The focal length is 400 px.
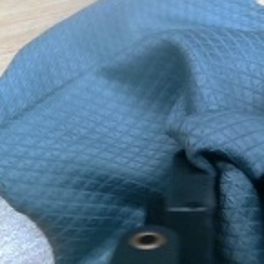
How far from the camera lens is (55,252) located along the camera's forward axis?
0.313ft

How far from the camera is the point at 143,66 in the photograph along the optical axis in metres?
0.109

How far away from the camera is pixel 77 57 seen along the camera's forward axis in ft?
0.379

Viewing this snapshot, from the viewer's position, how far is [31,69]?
0.115 metres

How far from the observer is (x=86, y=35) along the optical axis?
0.119m

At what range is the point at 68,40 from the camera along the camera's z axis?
11.9 cm

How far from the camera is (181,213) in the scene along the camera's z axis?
73 mm

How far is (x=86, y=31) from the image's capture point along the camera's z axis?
0.392ft
